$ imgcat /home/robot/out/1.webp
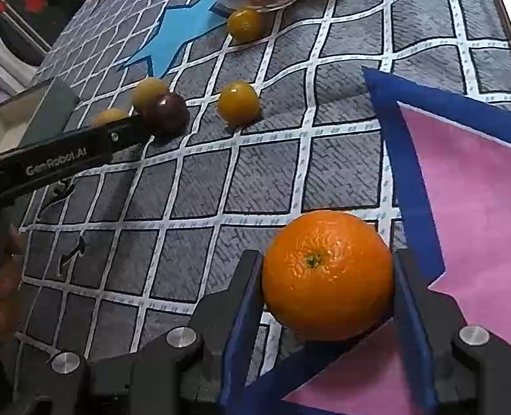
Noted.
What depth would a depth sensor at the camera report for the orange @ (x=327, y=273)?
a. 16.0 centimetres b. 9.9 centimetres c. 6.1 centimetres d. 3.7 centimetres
b
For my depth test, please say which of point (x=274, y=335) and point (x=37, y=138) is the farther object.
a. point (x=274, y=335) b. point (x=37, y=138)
b
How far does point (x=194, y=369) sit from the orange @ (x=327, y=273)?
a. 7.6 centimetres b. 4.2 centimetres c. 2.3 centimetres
b
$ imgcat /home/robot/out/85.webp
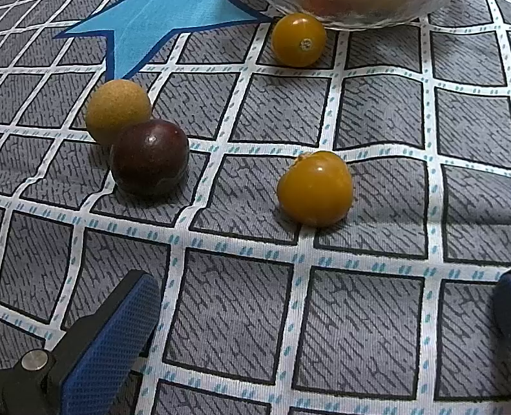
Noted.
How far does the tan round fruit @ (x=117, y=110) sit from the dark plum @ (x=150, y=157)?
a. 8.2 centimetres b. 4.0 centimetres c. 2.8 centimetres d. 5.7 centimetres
c
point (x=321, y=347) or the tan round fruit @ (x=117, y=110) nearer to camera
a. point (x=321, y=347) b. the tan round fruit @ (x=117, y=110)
a
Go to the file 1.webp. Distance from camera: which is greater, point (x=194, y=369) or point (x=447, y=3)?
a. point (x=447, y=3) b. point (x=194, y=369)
a
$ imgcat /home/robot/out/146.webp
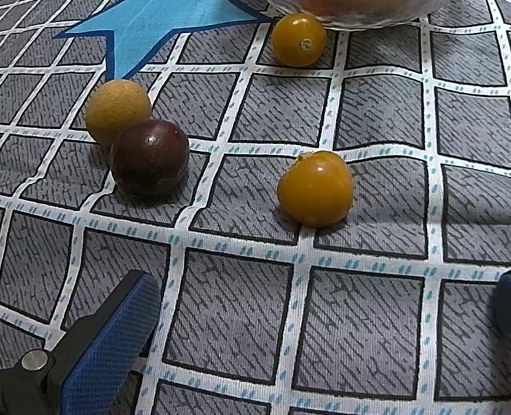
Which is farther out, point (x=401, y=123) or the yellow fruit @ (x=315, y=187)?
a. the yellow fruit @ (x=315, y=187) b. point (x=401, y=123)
b
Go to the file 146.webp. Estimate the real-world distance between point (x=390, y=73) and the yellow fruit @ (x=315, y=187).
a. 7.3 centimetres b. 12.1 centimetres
a
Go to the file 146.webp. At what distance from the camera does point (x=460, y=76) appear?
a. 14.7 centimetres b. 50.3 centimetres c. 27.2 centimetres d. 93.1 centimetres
a
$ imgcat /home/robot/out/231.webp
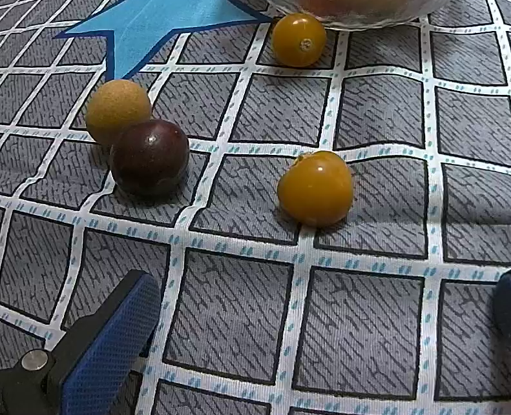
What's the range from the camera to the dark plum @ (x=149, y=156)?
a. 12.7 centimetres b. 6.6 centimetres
a
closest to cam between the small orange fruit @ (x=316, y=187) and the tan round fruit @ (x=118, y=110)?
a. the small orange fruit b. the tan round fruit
a
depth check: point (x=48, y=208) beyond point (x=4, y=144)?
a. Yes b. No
b
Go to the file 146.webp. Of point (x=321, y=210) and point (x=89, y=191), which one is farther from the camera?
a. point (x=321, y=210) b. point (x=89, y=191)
b
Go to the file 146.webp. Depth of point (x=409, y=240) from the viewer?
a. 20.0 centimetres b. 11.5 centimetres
b
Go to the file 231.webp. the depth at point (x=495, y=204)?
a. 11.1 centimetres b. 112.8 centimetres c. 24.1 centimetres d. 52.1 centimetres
a
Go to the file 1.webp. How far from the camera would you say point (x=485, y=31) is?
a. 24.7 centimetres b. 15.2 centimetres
b
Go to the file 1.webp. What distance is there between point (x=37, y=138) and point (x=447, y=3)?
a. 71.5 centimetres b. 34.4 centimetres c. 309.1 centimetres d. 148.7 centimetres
b
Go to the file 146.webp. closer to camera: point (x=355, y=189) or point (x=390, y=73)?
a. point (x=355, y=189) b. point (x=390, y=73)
a
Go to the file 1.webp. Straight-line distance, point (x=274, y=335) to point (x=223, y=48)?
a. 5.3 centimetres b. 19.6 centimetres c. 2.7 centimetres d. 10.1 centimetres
b
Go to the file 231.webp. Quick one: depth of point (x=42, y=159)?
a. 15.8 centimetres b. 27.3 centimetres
a
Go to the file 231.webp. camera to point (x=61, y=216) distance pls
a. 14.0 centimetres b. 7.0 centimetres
a
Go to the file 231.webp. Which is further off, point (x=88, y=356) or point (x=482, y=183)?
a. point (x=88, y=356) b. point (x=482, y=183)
b
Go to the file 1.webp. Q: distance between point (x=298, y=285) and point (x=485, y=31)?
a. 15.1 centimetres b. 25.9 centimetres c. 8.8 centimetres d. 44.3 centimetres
a
